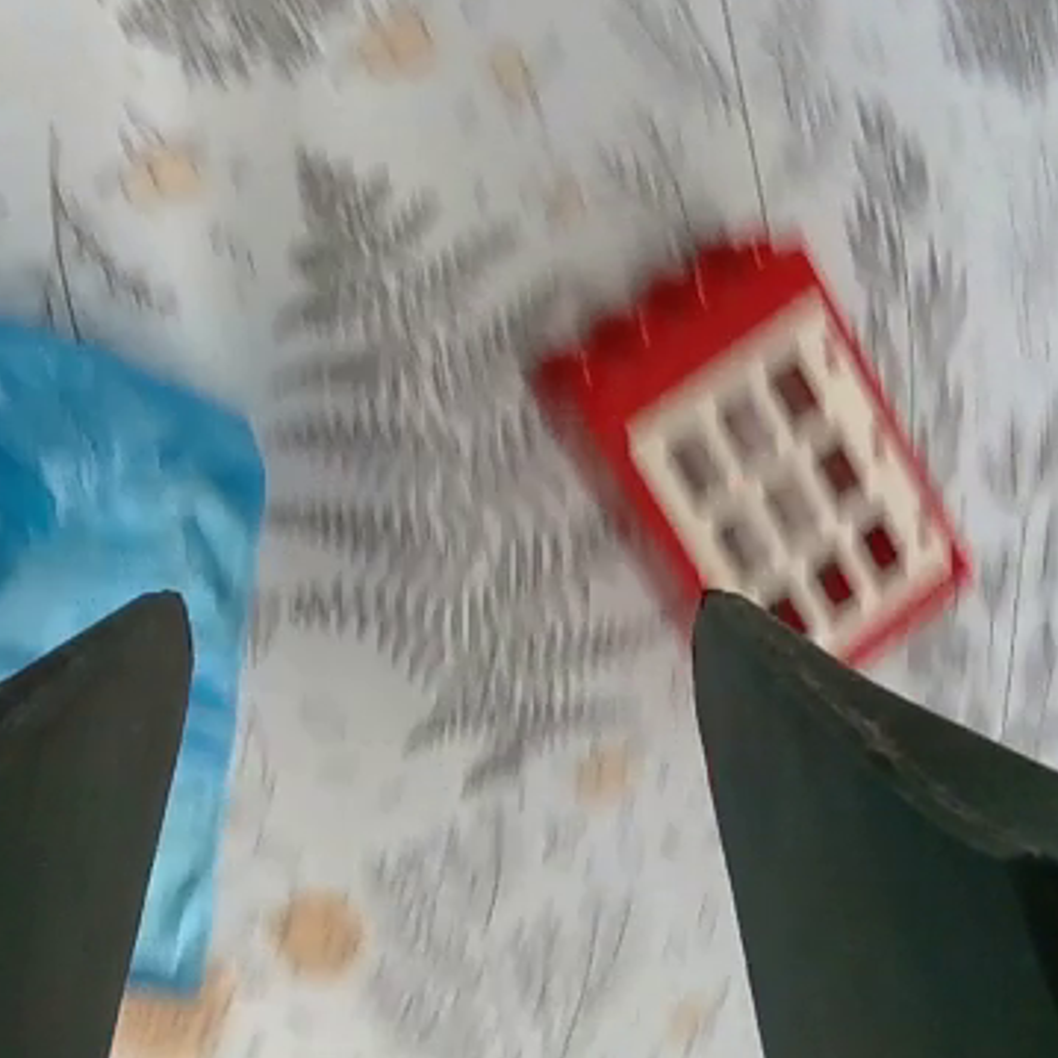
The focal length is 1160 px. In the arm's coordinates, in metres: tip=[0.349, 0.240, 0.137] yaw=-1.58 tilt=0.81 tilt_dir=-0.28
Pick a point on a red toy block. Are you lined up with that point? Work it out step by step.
Red toy block: pixel (720, 405)
Where the gripper would land if it went straight down: (302, 500)
Error right in the picture ≈ 0.087 m
Error up in the picture ≈ 0.023 m
Picture right, in the arm's axes = (cos(yaw), sin(yaw)) = (cos(-1.58), sin(-1.58)) = (-0.009, -1.000)
Picture up, in the arm's axes = (-sin(yaw), cos(yaw)) = (1.000, -0.009)
Move = error right × picture right + error up × picture up = 0.087 × (-0.009, -1.000) + 0.023 × (1.000, -0.009) = (0.022, -0.087) m
Goal = tip + move = (0.349, 0.240) + (0.022, -0.087) = (0.371, 0.153) m
Distance to move = √(0.022² + (-0.087)²) = 0.090 m
Lined up (within 0.02 m)? 0.090 ≥ 0.02, so no
